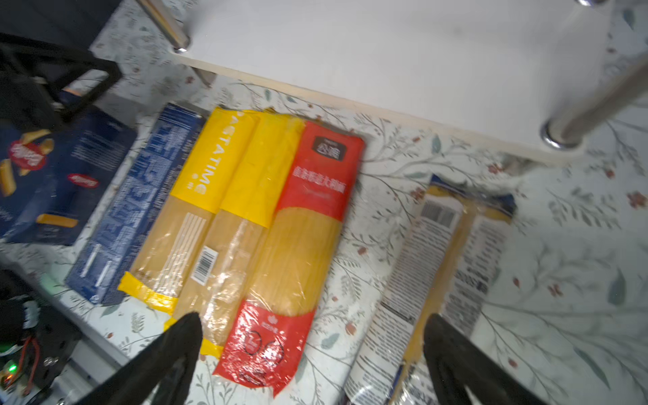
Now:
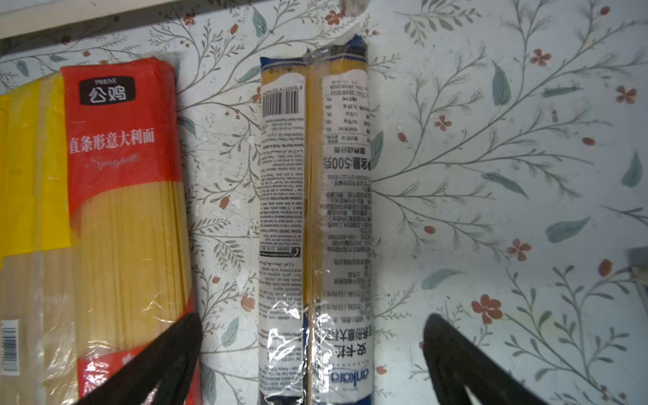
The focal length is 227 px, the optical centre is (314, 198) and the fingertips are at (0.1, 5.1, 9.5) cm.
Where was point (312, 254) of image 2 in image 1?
[422, 329]
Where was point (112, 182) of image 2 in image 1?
[309, 204]
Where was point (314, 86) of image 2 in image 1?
[467, 216]
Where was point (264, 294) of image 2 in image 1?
[376, 334]
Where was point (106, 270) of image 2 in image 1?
[282, 256]
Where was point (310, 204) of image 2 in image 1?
[434, 294]
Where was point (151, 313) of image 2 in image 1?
[297, 298]
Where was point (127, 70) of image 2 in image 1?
[345, 141]
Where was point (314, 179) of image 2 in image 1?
[443, 279]
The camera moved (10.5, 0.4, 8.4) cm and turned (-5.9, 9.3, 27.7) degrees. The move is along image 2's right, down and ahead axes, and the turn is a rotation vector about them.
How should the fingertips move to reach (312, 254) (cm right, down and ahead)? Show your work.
Match in image 1: (422, 329)
Lens distortion: small
Corrected for the turn = (422, 329) rotated by (5.9, -9.3, -27.7) degrees = (415, 243)
Shift in x = 415 − 312 = 103 px
Pixels from centre = 415 − 314 = 101 px
Depth = (focal length × move right − pixels from centre × move ahead) ÷ shift = (227 × 10.5 − 101 × 8.4) ÷ 103 = (2383.5 − 848.4) ÷ 103 = 1535.1 ÷ 103 = 14.9 cm
Right of the camera ≈ -0.1 cm
Down from the camera ≈ 3.4 cm
Offset = (right, down, depth) − fingertips = (-0.1, 3.4, 14.9) − (0.1, 5.1, 9.5) = (-0.2, -1.7, 5.4) cm
Between the fingers? no
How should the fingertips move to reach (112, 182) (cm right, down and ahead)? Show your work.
Match in image 1: (309, 204)
Lens distortion: small
Corrected for the turn = (309, 204) rotated by (5.9, -9.3, -27.7) degrees = (271, 192)
Shift in x = 271 − 112 = 159 px
Pixels from centre = 271 − 314 = -43 px
Depth = (focal length × move right − pixels from centre × move ahead) ÷ shift = (227 × 10.5 − (-43) × 8.4) ÷ 159 = (2383.5 − (-361.2)) ÷ 159 = 2744.7 ÷ 159 = 17.3 cm
Right of the camera = (x − centre x) × depth ÷ focal length = (112 − 314) × 17.3 ÷ 227 = -15.4 cm
Down from the camera = (y − centre y) × depth ÷ focal length = (182 − 198) × 17.3 ÷ 227 = -1.2 cm
Offset = (right, down, depth) − fingertips = (-15.4, -1.2, 17.3) − (0.1, 5.1, 9.5) = (-15.5, -6.3, 7.8) cm
Between the fingers? no
